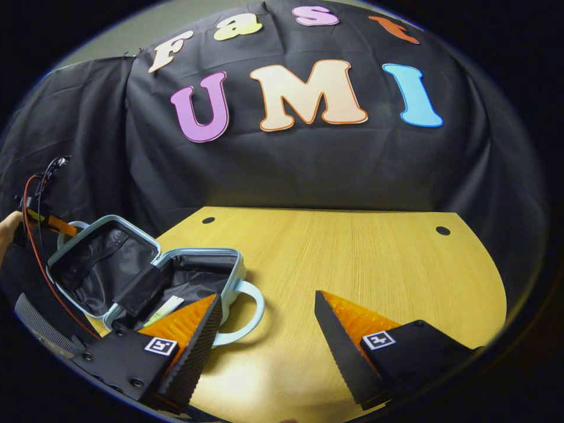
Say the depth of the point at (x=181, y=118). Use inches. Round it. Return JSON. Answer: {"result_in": 25}
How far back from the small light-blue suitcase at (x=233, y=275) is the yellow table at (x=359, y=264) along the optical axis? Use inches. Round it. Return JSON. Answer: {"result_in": 4}
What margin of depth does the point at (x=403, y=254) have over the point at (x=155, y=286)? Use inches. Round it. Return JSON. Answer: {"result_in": 4}
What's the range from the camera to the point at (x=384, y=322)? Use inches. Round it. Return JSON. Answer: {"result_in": 3}
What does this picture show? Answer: It shows a gripper's two fingers over a wooden table holding an open light-blue case, in front of a black cloth decorated with colorful letters.
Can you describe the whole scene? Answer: A wide fisheye view shows a light wooden table with an open light-blue case with a dark lining on its left side. Two black and orange gripper fingers reach in from the bottom, and a hand and another device with wires are visible at the left edge. Behind the table hangs a black cloth with colorful letters reading "Fast UMI".
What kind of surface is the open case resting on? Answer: A light wooden table
